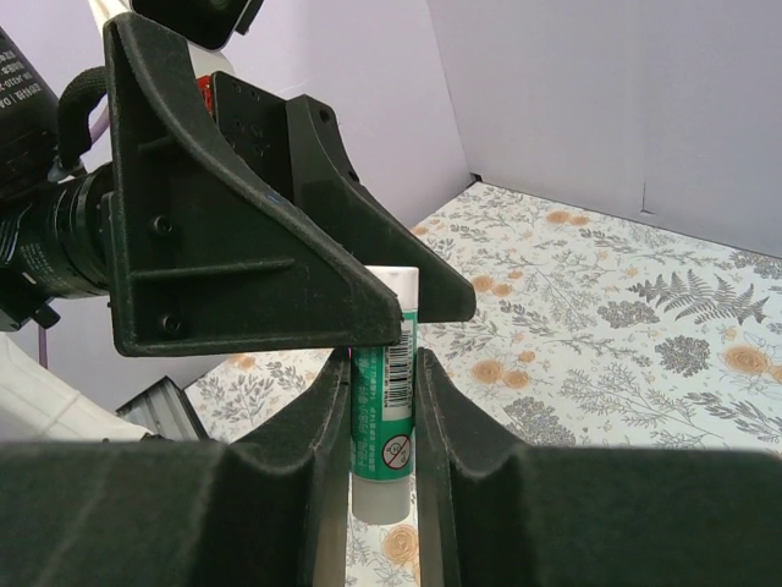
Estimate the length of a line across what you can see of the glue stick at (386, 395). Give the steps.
Real size ≈ 1.3 cm
Opposite edges: (351, 394), (412, 396)
Size in the image = √((412 - 351)² + (396 - 394)²) = 61 px
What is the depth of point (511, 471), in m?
0.034
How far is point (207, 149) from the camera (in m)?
0.132
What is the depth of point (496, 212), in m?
0.912
